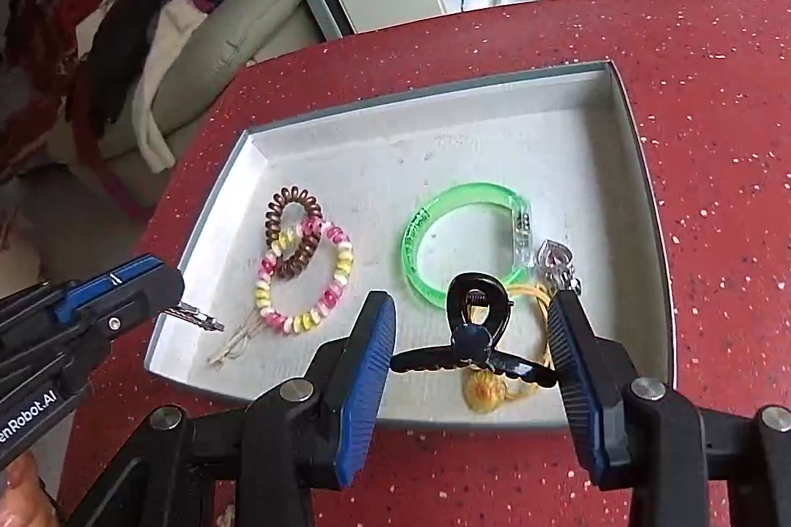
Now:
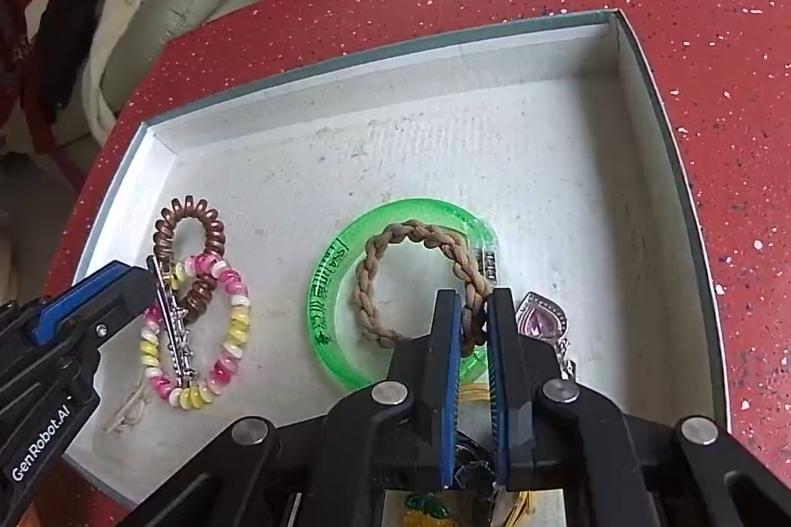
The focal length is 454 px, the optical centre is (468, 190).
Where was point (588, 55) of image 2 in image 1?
[591, 92]
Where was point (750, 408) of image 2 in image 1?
[699, 314]
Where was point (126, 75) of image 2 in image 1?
[178, 97]
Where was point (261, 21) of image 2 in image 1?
[332, 58]
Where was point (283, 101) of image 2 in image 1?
[370, 119]
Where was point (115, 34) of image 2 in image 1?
[168, 58]
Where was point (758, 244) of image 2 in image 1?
[704, 212]
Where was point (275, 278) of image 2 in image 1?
[369, 240]
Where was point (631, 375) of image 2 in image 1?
[617, 289]
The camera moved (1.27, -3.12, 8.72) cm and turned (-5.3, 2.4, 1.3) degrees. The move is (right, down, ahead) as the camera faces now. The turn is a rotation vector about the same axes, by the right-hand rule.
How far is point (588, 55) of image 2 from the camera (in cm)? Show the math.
Match in image 1: (591, 92)
Lens distortion: too large to triangulate
Estimated depth ≈ 19.2 cm
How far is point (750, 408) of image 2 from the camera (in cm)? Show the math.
Match in image 1: (699, 314)
Lens distortion: too large to triangulate
Estimated depth ≈ 11.2 cm
